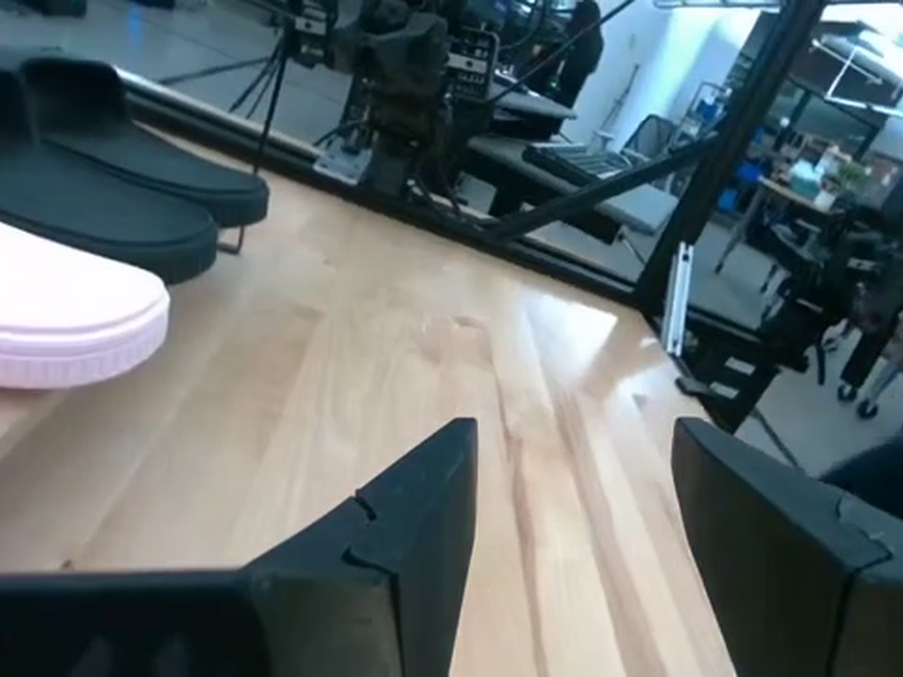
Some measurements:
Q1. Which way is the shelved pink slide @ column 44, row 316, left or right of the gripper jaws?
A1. left

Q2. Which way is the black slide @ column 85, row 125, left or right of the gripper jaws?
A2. left

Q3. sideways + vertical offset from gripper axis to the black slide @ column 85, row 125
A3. 29.3 centimeters to the left, 5.6 centimeters up

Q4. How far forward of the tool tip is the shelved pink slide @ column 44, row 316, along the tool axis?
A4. 10.7 centimeters

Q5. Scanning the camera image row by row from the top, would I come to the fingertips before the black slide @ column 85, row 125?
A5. no

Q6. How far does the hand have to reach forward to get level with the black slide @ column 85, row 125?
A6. 31.0 centimeters

